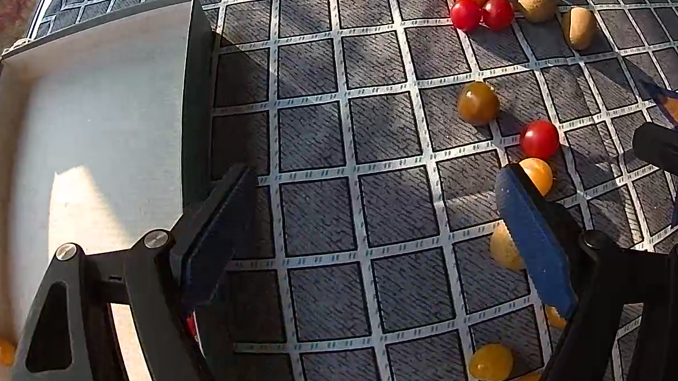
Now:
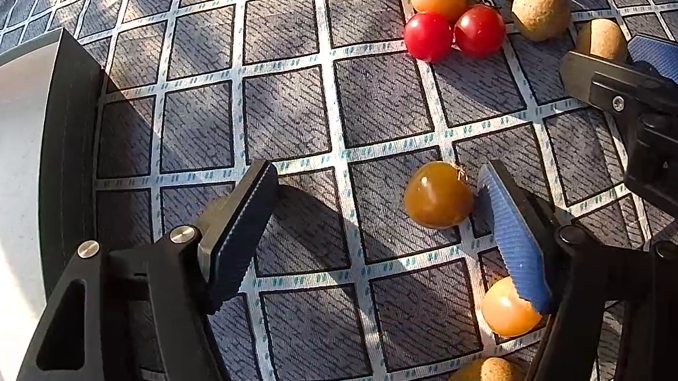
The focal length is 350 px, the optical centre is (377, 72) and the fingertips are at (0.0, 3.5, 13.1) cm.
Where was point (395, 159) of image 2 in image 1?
[448, 87]
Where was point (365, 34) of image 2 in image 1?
[423, 13]
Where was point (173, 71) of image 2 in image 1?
[283, 32]
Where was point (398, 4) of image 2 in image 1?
out of view
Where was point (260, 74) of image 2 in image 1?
[353, 35]
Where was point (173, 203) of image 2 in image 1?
[288, 118]
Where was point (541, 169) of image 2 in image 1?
[541, 98]
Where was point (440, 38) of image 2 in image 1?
[473, 16]
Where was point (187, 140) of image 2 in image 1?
[301, 76]
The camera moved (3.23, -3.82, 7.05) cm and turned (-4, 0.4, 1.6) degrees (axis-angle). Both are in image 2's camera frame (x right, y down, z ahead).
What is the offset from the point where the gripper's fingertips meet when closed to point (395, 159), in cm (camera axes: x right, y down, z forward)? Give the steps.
Same point in image 1: (448, 87)
Lens distortion: small
Corrected for the turn = (448, 87) rotated by (4, -0.4, -1.6) degrees = (445, 61)
Parallax in y = 61 − 159 = -98 px
Pixels from centre = 61 − 72 = -11 px
Depth = (focal length × move down − pixels from centre × move ahead) ÷ parallax = (350 × (-3.82) − (-11) × 7.05) ÷ (-98) = (-1337 − (-77.55)) ÷ (-98) = -1259.45 ÷ (-98) = 12.9 cm
Right of the camera = (x − centre x) × depth ÷ focal length = (395 − 377) × 12.9 ÷ 350 = 0.7 cm
Down from the camera = (y − centre y) × depth ÷ focal length = (159 − 72) × 12.9 ÷ 350 = 3.2 cm
Offset = (right, down, depth) − fingertips = (0.7, 3.2, 12.9) − (0.0, 3.5, 13.1) = (0.7, -0.3, -0.2) cm
Between the fingers? yes
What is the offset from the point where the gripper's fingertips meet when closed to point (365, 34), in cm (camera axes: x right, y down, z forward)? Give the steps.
Same point in image 1: (423, 13)
Lens distortion: small
Corrected for the turn = (423, 13) rotated by (4, -0.4, -1.6) degrees = (419, -14)
Parallax in x = 419 − 365 = 54 px
Pixels from centre = 419 − 377 = 42 px
Depth = (focal length × move right − pixels from centre × move ahead) ÷ parallax = (350 × 3.23 − 42 × 7.05) ÷ 54 = (1130.5 − 296.1) ÷ 54 = 834.4 ÷ 54 = 15.5 cm
Right of the camera = (x − centre x) × depth ÷ focal length = (365 − 377) × 15.5 ÷ 350 = -0.5 cm
Down from the camera = (y − centre y) × depth ÷ focal length = (34 − 72) × 15.5 ÷ 350 = -1.7 cm
Offset = (right, down, depth) − fingertips = (-0.5, -1.7, 15.5) − (0.0, 3.5, 13.1) = (-0.5, -5.2, 2.4) cm
Between the fingers? no
